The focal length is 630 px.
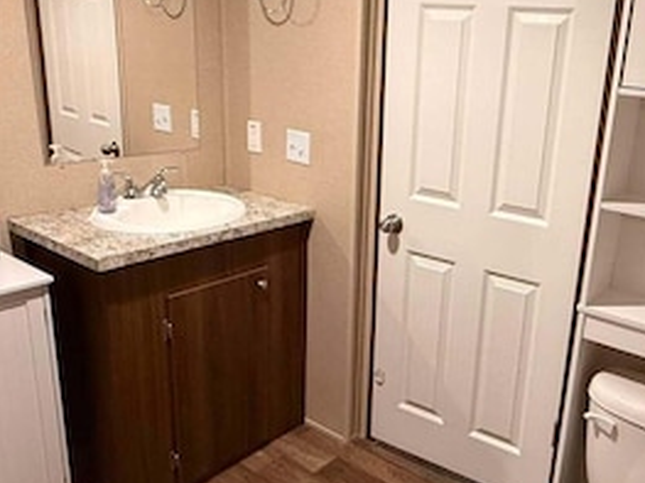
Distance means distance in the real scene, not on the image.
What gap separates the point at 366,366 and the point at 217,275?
0.68 m

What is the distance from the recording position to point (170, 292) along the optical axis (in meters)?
2.02

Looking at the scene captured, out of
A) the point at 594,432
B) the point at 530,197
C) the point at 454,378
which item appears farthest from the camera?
the point at 454,378

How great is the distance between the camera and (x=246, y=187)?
261cm

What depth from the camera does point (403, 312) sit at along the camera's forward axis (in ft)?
7.38

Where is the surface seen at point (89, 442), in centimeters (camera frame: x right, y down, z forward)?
(-70, 64, 218)

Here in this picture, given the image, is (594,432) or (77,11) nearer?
(594,432)

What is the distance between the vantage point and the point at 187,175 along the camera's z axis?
2.54 metres

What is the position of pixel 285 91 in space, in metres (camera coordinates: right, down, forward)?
(-0.10, -0.53, 2.33)

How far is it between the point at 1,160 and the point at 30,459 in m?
0.88

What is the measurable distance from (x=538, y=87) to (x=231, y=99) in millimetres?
1245

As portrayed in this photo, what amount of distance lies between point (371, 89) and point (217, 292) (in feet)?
2.75

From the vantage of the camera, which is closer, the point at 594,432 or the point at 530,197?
the point at 594,432

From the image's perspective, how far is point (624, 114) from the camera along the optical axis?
4.67 ft

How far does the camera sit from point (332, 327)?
2404mm

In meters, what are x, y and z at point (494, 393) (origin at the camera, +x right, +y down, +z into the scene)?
(0.59, 0.51, 2.05)

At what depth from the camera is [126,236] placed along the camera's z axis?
1.98m

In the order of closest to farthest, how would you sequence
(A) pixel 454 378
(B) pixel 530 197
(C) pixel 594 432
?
1. (C) pixel 594 432
2. (B) pixel 530 197
3. (A) pixel 454 378

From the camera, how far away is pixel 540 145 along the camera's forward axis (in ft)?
5.79

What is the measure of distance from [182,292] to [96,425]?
48 centimetres

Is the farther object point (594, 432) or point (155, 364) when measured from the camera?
point (155, 364)

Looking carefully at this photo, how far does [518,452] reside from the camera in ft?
6.65

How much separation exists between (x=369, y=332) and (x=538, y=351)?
679 millimetres
